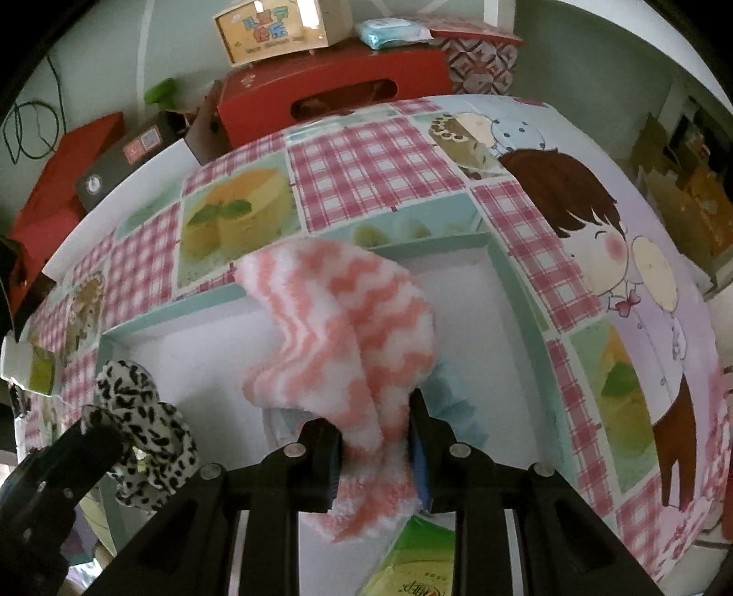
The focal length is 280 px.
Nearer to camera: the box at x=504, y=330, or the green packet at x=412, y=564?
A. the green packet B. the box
A
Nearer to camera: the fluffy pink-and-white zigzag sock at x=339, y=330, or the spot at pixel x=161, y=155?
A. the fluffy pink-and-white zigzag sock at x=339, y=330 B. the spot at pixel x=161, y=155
A
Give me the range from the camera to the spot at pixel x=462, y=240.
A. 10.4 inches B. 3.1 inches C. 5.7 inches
C
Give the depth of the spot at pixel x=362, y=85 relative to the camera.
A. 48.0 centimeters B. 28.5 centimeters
B
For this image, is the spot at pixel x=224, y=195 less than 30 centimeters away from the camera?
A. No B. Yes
B
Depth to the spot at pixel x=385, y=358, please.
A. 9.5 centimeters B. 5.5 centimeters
A
